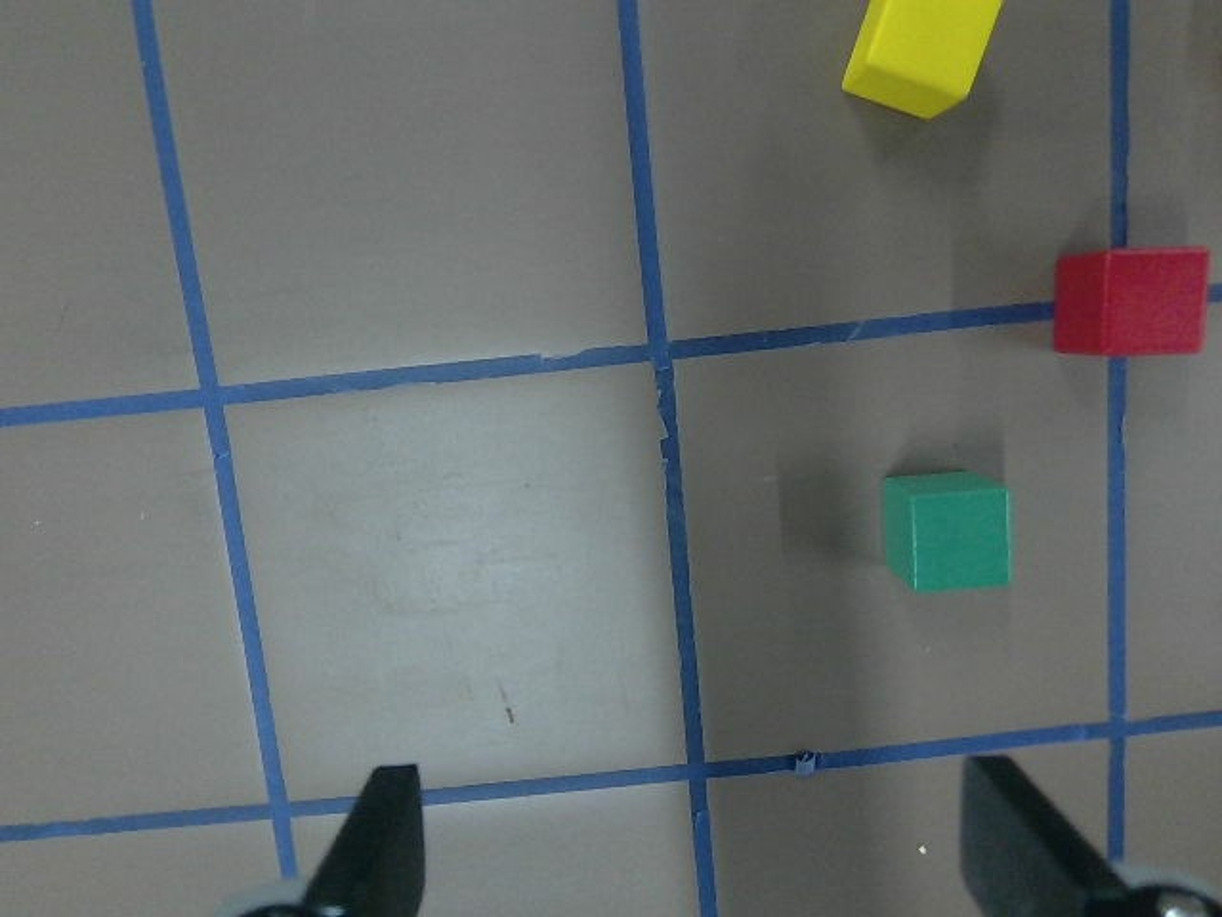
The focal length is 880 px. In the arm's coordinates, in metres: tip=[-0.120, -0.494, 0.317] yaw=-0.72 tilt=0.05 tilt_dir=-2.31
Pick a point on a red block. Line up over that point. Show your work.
Red block: at (1127, 300)
Where the gripper would land: (640, 474)
Offset right in the image ≈ 0.227 m
Offset up in the image ≈ 0.090 m
Image right, in the arm's axes = (cos(yaw), sin(yaw)) = (cos(-0.72), sin(-0.72)) = (0.752, -0.659)
Image up, in the arm's axes = (-sin(yaw), cos(yaw)) = (0.659, 0.752)
Move = offset right × image right + offset up × image up = 0.227 × (0.752, -0.659) + 0.090 × (0.659, 0.752) = (0.230, -0.082) m
New position = tip + move = (-0.120, -0.494) + (0.230, -0.082) = (0.110, -0.576) m
Length of the move = √(0.230² + (-0.082)²) = 0.244 m
Lined up before moving (within 0.02 m)? 0.244 ≥ 0.02, so no
